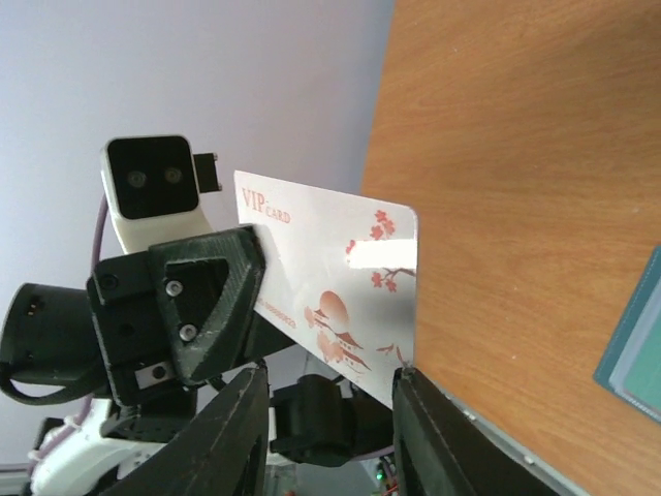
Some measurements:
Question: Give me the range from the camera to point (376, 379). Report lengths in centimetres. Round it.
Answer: approx. 10 centimetres

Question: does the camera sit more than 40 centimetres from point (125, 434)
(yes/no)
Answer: no

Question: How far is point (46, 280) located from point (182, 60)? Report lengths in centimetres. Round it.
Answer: approx. 40 centimetres

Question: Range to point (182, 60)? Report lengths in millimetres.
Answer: approx. 637 millimetres

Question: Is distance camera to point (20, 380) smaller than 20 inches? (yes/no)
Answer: yes

